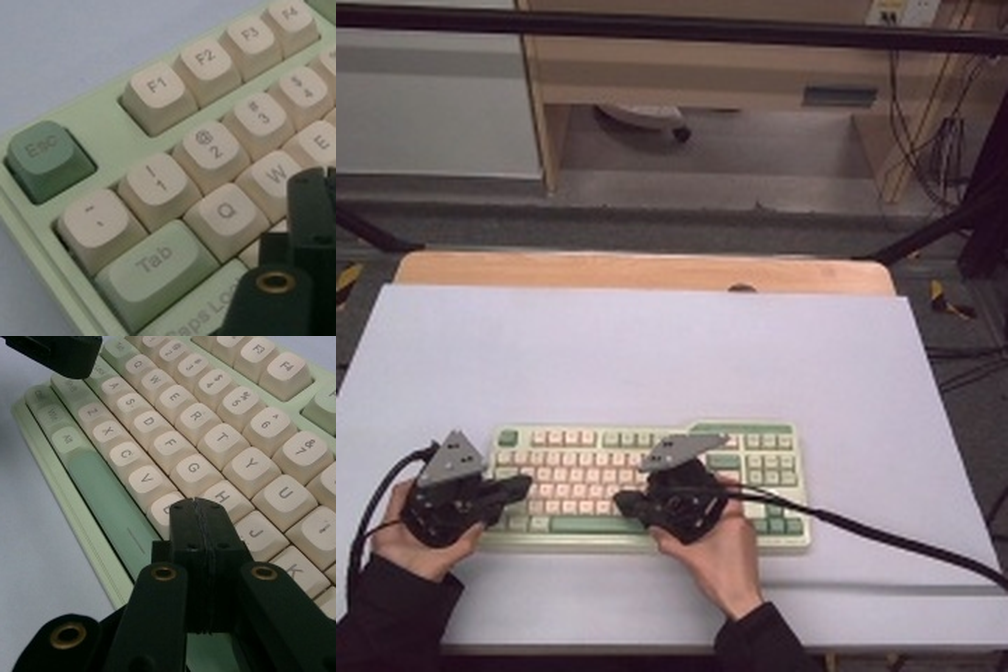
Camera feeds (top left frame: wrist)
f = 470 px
### Would point (x=225, y=186) be more than 28 cm from the camera in this shot? Reply YES or NO.
NO.

### How far away from the viewer does point (x=145, y=334) sit? Report lengths in centimetres.
11.6 cm.

### How much is the distance from point (x=225, y=186) to the keyboard seen at (x=250, y=42)? Report lengths in centimetres.
5.5 cm.

### Quick one: depth of point (x=280, y=248)? Report lengths in centimetres.
8.2 cm.

